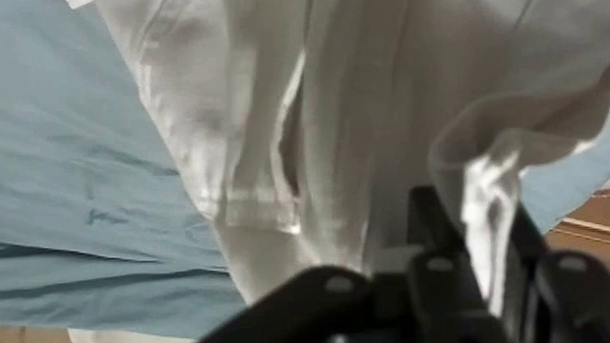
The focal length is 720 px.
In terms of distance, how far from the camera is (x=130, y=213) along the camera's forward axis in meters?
1.153

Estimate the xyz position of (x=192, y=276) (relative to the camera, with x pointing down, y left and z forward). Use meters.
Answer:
(0.190, 0.202, 1.314)

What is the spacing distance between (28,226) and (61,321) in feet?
0.678

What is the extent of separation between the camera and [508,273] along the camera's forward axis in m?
0.146

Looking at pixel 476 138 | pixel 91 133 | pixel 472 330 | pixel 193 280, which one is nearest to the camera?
pixel 472 330

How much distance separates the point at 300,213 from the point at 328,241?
0.42 inches

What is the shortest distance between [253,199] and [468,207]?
0.071m

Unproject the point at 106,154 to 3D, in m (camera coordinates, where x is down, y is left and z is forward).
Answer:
(-0.024, 0.280, 1.036)

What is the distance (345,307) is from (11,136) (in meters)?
0.986

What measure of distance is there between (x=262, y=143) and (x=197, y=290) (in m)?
1.164

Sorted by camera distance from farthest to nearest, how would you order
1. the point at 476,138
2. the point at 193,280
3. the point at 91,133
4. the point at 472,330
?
the point at 193,280, the point at 91,133, the point at 476,138, the point at 472,330

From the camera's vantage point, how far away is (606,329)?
3.98 inches

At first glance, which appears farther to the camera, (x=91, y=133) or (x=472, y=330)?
(x=91, y=133)

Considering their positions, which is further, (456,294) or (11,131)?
(11,131)

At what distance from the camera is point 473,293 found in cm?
12.0

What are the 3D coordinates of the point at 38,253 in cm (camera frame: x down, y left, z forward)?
(13.9, 45.0, 124.7)

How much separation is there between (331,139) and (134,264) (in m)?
1.139

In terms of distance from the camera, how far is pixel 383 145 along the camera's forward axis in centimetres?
18.4

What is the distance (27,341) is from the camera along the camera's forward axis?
1379mm

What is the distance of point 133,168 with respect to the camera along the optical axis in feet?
3.475

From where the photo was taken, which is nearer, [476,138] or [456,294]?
[456,294]

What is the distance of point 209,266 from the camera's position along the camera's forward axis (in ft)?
4.213

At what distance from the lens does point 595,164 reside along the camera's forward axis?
0.999 meters
